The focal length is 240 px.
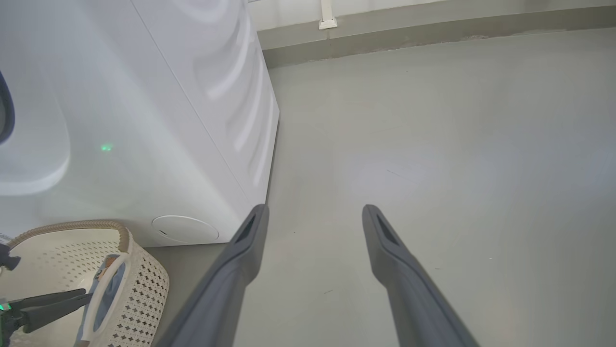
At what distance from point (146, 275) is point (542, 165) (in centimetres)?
72.5

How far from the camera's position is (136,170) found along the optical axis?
27.9 cm

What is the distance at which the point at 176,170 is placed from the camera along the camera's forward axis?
27.8 centimetres

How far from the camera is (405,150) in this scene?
52.9 cm

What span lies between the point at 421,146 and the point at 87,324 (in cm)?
62.3

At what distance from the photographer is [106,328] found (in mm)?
278

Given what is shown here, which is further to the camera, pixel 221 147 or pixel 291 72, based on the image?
pixel 291 72

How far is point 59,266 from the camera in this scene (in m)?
0.43

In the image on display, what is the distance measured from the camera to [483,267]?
0.34 meters

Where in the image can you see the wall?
[409, 7]

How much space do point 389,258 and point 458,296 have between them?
0.34 metres

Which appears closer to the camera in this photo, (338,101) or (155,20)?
(155,20)

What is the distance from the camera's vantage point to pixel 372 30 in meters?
0.84

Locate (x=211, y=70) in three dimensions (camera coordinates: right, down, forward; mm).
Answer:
(-132, -141, 318)

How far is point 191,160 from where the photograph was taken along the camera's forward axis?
0.27 meters

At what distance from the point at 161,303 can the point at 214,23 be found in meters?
0.45

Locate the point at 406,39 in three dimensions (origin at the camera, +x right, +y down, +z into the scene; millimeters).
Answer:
(359, -489, 843)

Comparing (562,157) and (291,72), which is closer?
(562,157)
